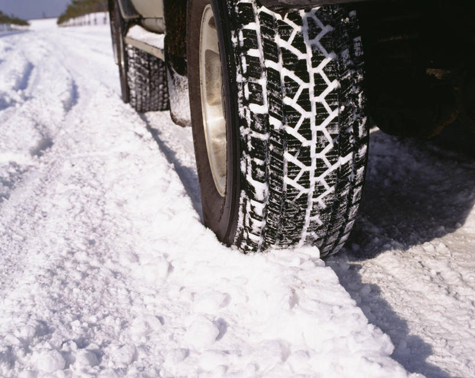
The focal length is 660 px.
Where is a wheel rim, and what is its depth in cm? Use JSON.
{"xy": [213, 99], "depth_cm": 148.3}
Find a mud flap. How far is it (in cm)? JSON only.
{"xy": [178, 96], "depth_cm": 172.0}
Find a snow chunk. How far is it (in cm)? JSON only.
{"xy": [201, 333], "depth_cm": 120.1}
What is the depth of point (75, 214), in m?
1.567
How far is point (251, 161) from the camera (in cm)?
121.9
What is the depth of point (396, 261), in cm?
137.4
